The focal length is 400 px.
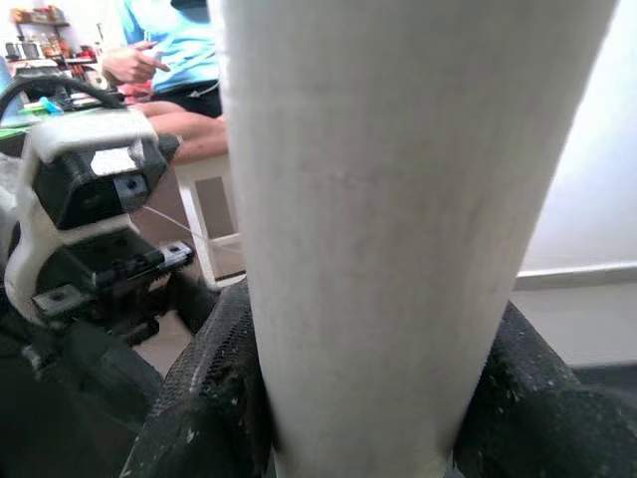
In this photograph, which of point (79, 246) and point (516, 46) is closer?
point (516, 46)

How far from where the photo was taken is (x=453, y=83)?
41 mm

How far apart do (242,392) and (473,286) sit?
0.118 ft

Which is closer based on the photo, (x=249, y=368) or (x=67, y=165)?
(x=249, y=368)

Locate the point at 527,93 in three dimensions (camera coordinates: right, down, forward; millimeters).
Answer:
(22, -16, 43)

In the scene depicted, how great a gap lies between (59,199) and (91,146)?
1.00 inches

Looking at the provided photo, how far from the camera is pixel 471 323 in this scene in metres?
0.055

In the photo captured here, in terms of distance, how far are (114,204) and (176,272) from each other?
5.3cm

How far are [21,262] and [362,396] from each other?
190mm

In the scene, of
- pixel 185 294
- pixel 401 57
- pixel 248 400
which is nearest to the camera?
pixel 401 57

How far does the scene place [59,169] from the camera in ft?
0.511

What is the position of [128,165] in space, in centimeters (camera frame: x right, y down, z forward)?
(-7.7, -3.1, 16.8)

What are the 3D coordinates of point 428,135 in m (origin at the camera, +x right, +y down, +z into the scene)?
(0.012, -0.011, 0.044)

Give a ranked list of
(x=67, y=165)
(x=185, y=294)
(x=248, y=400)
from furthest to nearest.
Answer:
1. (x=185, y=294)
2. (x=67, y=165)
3. (x=248, y=400)

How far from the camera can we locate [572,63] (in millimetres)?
43

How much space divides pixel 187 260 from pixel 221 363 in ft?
0.547

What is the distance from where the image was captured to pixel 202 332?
7.0 cm

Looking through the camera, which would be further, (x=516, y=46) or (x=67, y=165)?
(x=67, y=165)

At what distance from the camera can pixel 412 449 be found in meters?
0.063

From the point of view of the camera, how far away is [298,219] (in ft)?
0.169

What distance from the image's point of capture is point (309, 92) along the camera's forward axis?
0.144ft

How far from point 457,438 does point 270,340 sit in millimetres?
37

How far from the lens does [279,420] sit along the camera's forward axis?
6.6 centimetres
